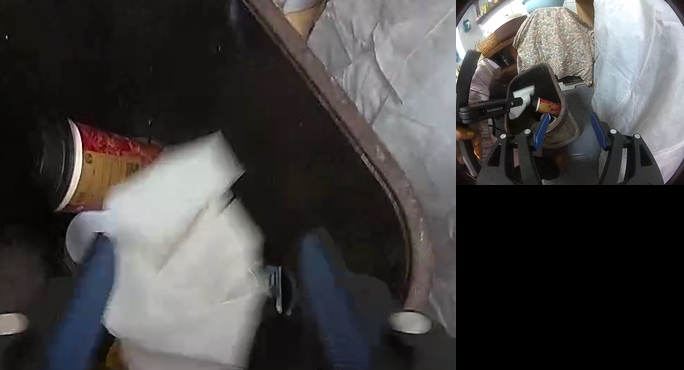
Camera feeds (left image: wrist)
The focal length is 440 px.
Taking depth into account, the dark brown trash bin near (364, 149) and the point at (355, 342) are 137 millimetres apart.
The dark brown trash bin near (364, 149) lies at roughly 203 millimetres from the camera.
The point at (76, 109) has a depth from the camera of 347 millimetres.
By my estimate, the point at (447, 308) is 406 millimetres from the camera.
The nearer to the camera, of the point at (352, 217) and the point at (355, 342), is the point at (355, 342).
